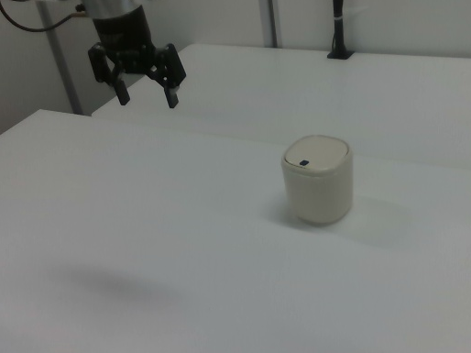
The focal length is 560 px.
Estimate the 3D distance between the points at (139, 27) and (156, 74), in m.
0.077
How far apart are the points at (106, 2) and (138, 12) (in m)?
0.057
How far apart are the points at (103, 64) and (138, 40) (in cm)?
10.6
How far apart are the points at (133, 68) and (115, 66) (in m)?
0.027
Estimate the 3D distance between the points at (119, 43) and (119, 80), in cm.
11.2
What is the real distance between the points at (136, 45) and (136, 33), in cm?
1.8
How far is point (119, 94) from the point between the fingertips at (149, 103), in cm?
5.0
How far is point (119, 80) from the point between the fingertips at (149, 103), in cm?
6.1
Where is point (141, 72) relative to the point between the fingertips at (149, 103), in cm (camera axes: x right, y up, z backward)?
-0.2, 4.0, 5.3
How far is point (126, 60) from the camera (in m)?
0.855
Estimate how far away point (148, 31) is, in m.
0.831
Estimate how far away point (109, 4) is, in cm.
76.1
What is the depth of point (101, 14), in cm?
77.1
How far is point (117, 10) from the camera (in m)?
0.769
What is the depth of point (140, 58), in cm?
84.2
